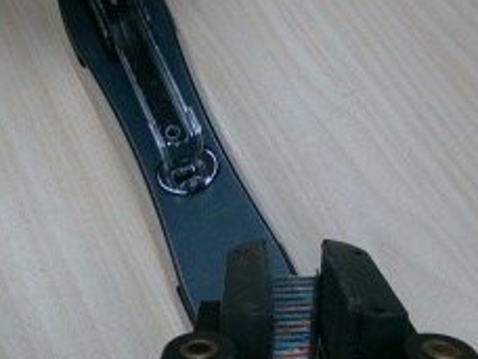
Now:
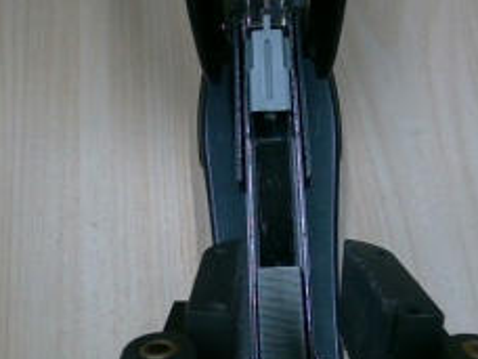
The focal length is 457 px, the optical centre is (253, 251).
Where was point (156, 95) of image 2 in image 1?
[27, 26]
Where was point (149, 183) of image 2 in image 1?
[47, 85]
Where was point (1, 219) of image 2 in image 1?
out of view
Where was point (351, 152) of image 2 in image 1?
[181, 20]
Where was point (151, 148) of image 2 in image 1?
[38, 61]
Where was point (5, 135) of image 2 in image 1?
out of view
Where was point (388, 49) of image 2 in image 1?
out of view
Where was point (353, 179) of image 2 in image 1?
[189, 36]
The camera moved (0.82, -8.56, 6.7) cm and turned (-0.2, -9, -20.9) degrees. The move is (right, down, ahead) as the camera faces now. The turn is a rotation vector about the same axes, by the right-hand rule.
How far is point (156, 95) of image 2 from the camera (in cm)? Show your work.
In image 1: (27, 26)
Lens distortion: small
With the camera's turn undone = (27, 26) rotated by (0.2, 9, 20.9) degrees = (197, -16)
Shift in y = -16 - 95 = -111 px
Pixels from centre = -16 - 251 = -267 px
Depth = (focal length × move down - pixels from centre × move ahead) / shift = (457 × (-8.56) - (-267) × 6.7) / (-111) = (-3911.92 - (-1788.9)) / (-111) = -2123.02 / (-111) = 19.1 cm
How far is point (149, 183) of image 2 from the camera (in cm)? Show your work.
In image 1: (47, 85)
Lens distortion: small
With the camera's turn undone = (47, 85) rotated by (0.2, 9, 20.9) degrees = (195, 43)
Shift in y = 43 - 183 = -140 px
Pixels from centre = 43 - 251 = -208 px
Depth = (focal length × move down - pixels from centre × move ahead) / shift = (457 × (-8.56) - (-208) × 6.7) / (-140) = (-3911.92 - (-1393.6)) / (-140) = -2518.32 / (-140) = 18.0 cm
